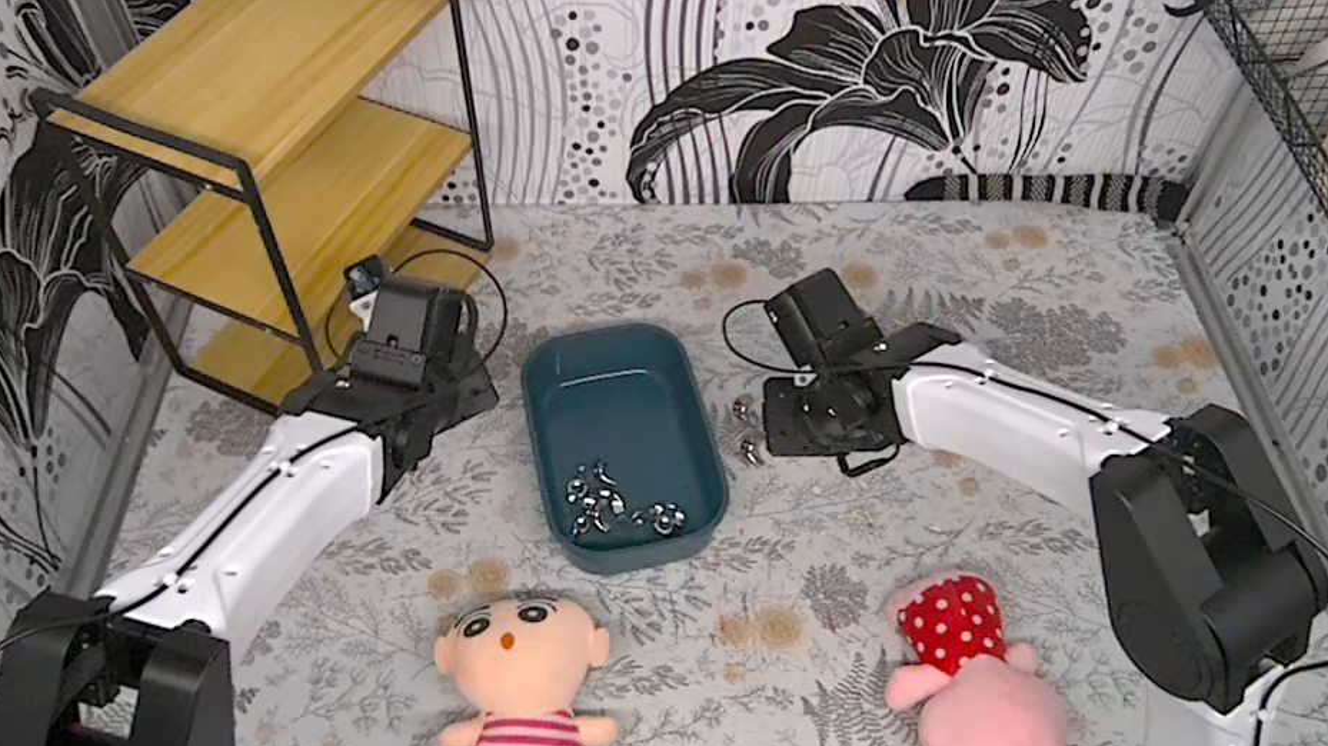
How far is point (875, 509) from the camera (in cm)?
98.5
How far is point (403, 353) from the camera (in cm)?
68.7
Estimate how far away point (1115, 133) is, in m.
1.203
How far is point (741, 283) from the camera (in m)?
1.170
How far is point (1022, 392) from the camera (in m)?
0.620
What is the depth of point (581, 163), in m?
1.231
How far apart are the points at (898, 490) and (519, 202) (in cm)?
56.6
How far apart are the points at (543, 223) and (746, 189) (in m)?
0.249
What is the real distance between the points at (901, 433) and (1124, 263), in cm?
61.9
